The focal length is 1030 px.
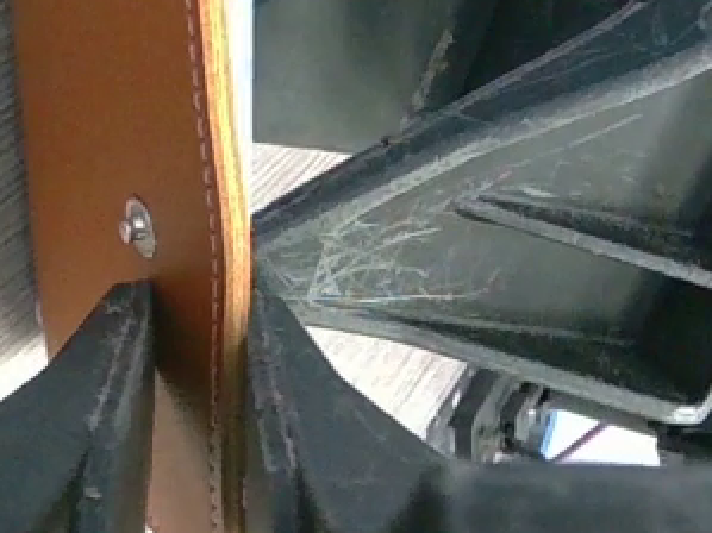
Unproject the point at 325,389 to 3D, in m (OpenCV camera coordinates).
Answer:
(-0.003, 0.012, 0.102)

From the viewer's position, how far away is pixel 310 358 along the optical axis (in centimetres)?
11.0

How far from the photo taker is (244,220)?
0.406 feet

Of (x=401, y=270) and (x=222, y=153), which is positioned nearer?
(x=222, y=153)

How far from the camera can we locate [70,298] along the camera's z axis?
17.2cm

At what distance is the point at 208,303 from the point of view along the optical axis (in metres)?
0.13

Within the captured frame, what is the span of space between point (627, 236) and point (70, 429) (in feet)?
0.34

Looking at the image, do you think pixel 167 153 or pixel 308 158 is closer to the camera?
pixel 167 153

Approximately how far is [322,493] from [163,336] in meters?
0.07

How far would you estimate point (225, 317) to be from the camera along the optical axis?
0.13 metres

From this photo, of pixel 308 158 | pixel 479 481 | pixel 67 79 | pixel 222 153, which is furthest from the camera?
pixel 308 158

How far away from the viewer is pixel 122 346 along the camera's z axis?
0.11 metres

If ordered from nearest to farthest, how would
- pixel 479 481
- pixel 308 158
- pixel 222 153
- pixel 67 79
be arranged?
1. pixel 479 481
2. pixel 222 153
3. pixel 67 79
4. pixel 308 158

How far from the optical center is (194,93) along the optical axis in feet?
0.39

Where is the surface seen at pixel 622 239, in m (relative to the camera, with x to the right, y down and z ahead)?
(0.040, -0.005, 0.164)

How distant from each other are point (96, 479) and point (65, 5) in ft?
0.29

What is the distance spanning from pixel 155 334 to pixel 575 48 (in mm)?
73

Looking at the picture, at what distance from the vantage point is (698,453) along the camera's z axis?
485mm

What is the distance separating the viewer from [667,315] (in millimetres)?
179

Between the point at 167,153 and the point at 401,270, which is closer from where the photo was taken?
the point at 167,153

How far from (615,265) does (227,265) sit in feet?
0.25

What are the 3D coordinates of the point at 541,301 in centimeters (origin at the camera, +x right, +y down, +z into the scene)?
(2.9, 0.5, 17.1)

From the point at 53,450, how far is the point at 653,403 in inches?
4.47
